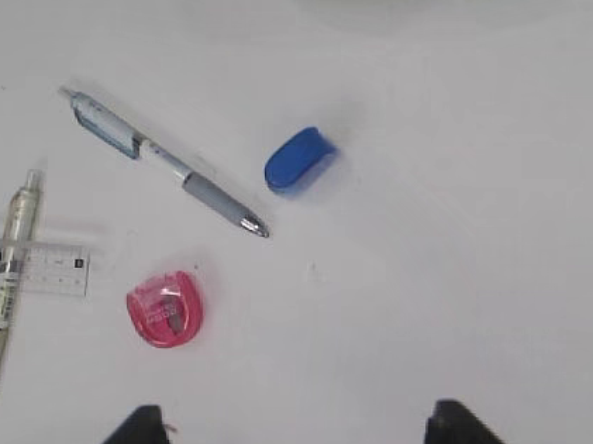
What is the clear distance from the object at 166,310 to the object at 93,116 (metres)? 0.04 meters
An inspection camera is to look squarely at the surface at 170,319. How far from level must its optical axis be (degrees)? 81°
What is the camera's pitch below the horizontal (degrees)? 79°
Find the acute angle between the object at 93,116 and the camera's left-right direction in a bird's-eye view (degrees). 35°
